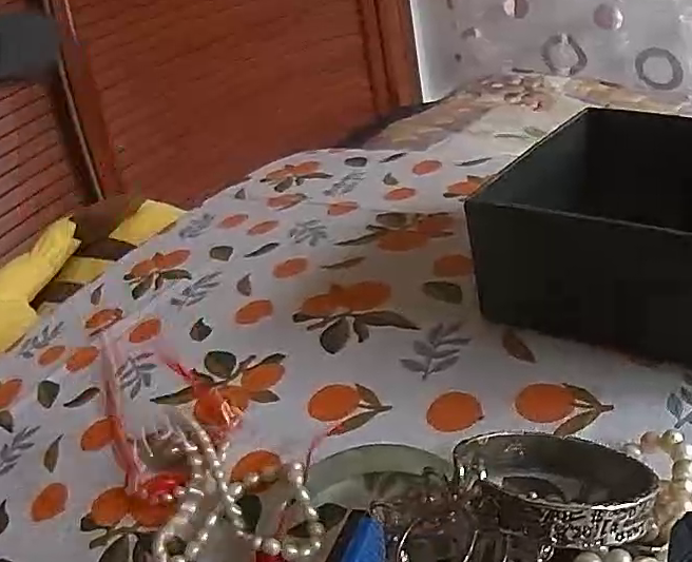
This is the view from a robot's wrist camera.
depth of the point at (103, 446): 268 millimeters
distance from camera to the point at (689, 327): 204 millimeters
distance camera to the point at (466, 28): 2211 millimeters
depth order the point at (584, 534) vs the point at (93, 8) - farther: the point at (93, 8)
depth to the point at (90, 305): 397 millimeters
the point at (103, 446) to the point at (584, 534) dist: 210 millimeters
